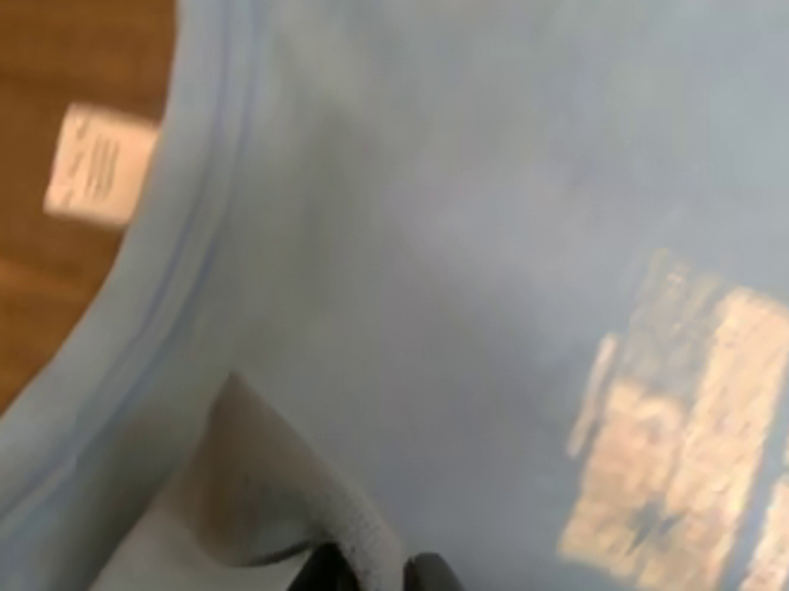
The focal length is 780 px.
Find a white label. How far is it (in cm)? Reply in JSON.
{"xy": [96, 163], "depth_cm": 19.8}
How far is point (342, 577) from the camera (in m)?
0.084
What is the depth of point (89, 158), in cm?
19.8
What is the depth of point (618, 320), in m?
0.217
